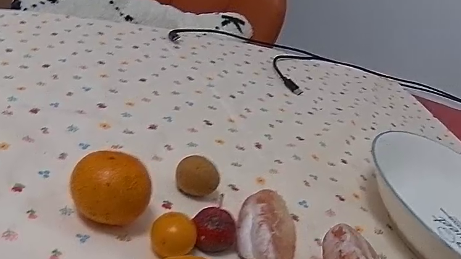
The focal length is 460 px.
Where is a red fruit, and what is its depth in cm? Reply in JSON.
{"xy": [215, 223], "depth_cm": 24.8}
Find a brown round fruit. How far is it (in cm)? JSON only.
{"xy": [198, 179], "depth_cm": 28.2}
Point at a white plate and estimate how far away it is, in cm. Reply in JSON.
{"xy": [458, 217], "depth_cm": 37.2}
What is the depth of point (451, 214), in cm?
37.3
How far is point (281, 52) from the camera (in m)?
0.634
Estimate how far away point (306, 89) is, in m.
0.525
